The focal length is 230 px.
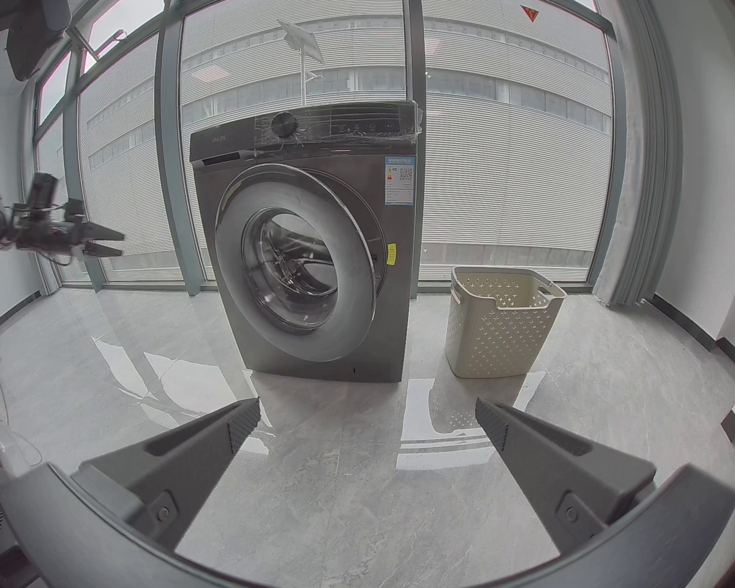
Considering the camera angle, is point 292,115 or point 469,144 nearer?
point 292,115

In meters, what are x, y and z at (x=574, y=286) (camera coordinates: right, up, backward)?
(1.552, 0.041, -1.387)

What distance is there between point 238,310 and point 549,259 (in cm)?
182.7

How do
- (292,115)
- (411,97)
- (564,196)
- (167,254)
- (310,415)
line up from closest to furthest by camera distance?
(292,115) < (310,415) < (411,97) < (564,196) < (167,254)

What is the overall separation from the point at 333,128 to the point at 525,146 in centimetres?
121.6

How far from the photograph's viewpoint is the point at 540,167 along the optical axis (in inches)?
41.50

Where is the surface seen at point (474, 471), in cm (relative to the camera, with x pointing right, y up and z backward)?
(28.6, -47.9, -49.8)

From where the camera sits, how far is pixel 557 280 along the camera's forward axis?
142.8cm

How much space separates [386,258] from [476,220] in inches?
37.40

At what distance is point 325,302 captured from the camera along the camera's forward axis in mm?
667

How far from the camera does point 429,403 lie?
717 mm

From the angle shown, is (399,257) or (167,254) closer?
(399,257)

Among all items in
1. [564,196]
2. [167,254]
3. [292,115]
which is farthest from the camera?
[167,254]

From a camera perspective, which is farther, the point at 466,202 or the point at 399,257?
the point at 466,202

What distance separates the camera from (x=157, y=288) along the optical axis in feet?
4.867

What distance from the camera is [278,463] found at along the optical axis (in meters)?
0.527

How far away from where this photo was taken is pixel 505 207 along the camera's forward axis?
1.190m

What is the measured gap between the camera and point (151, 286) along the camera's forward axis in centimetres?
148.2

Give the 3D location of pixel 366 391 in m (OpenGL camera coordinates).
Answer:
(-0.003, -0.337, -0.774)

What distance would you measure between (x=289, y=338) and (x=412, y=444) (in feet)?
1.595

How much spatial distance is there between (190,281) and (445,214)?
169.7 cm

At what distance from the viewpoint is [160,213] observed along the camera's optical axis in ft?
4.075

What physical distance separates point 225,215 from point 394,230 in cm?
45.1
